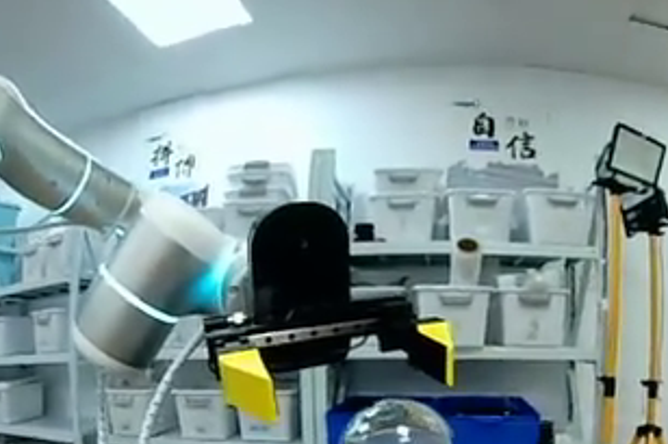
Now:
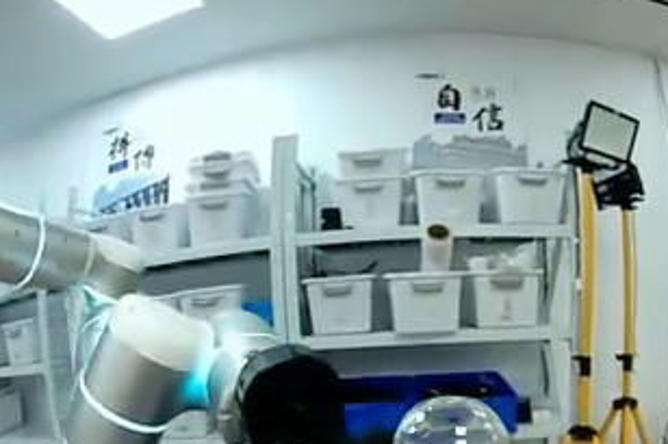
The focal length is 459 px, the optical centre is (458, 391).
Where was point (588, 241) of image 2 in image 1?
[615, 263]
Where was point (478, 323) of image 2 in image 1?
[504, 341]
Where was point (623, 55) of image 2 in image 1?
[652, 89]
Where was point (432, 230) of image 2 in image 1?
[462, 244]
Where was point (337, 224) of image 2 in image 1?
[369, 237]
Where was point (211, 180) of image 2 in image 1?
[249, 188]
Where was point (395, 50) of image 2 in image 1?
[433, 78]
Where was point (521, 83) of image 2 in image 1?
[554, 115]
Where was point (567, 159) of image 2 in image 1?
[596, 180]
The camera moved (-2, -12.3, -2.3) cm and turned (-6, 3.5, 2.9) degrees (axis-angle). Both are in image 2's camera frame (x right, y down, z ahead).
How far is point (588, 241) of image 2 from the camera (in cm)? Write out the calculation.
In image 1: (615, 263)
Lens distortion: too large to triangulate
Depth ≈ 164.3 cm
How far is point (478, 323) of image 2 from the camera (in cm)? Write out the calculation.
In image 1: (504, 341)
Lens distortion: small
Without the rotation = (504, 341) rotated by (6, -3.5, -2.9) degrees = (473, 290)
Disparity in y = 290 - 323 = -33 px
Pixels from centre = 290 - 391 = -101 px
Depth = (focal length * move down - pixels from centre * move ahead) / disparity = (459 * (-12.3) - (-101) * (-2.3)) / (-33) = (-5645.7 - 232.3) / (-33) = -5878 / (-33) = 178.1 cm
